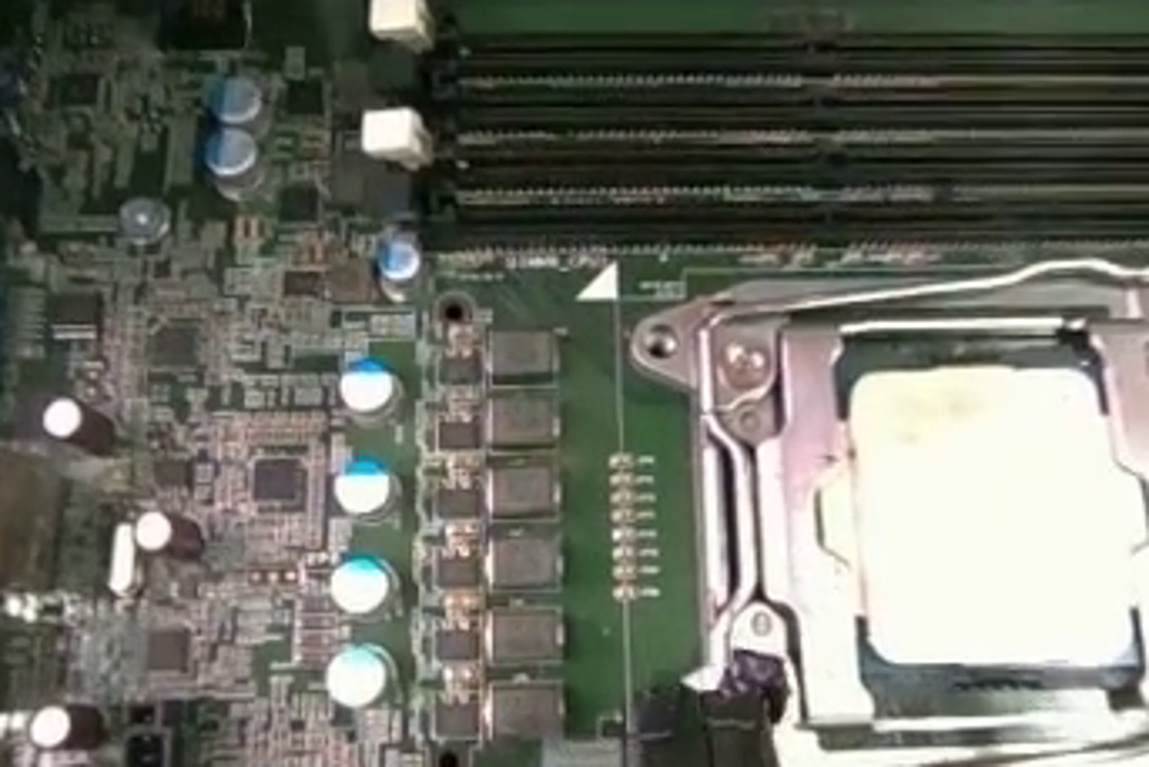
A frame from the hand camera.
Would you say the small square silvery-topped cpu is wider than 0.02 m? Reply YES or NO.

YES

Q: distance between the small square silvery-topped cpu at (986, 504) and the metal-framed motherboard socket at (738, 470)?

~0.037 m

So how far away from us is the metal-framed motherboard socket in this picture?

~0.201 m

